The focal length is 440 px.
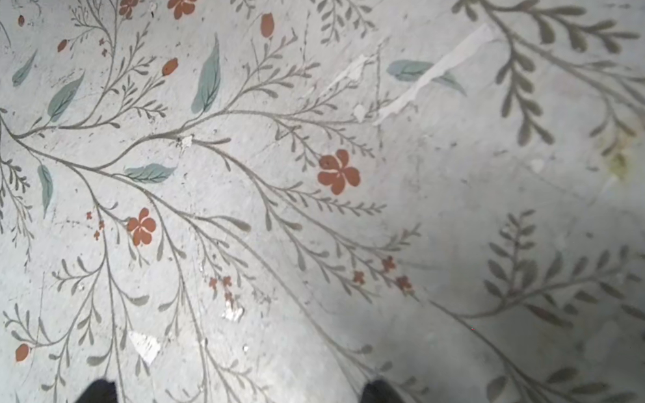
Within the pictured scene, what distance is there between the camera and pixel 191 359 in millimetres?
162

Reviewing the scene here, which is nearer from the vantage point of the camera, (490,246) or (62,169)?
(490,246)

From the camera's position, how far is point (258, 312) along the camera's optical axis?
0.506 feet

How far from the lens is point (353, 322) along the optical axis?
143 millimetres

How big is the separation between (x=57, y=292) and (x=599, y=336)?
0.658 feet

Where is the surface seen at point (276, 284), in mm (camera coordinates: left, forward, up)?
(17, 153, -26)

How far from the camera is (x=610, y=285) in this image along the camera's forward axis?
0.123 m

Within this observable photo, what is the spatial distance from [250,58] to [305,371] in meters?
0.107

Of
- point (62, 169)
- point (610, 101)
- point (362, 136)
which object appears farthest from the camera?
point (62, 169)

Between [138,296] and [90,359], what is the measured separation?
0.119 feet

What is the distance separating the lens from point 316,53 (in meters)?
0.156

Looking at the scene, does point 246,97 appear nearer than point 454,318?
No

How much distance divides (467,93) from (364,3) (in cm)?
4.6

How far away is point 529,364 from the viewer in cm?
12.7

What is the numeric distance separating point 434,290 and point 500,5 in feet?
0.264

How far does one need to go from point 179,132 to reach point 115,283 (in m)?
0.067

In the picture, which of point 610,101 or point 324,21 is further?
point 324,21

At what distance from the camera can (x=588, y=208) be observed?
0.125m

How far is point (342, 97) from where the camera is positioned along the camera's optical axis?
15.1 cm

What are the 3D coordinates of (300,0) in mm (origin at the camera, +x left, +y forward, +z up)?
(9, 160, 71)

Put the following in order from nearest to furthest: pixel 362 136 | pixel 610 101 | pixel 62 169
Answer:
1. pixel 610 101
2. pixel 362 136
3. pixel 62 169

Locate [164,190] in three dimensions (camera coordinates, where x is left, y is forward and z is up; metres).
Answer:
(0.067, 0.174, 0.004)

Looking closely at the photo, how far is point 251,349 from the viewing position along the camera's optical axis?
0.505ft
